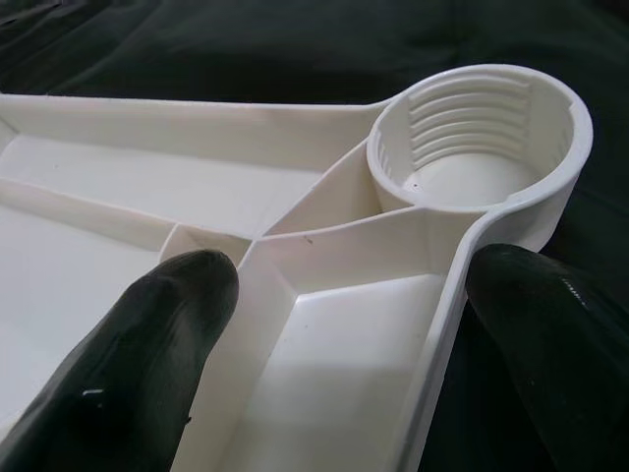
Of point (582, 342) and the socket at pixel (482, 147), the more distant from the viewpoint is the socket at pixel (482, 147).
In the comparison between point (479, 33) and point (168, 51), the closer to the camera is point (479, 33).
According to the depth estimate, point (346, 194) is 135 millimeters from the camera.
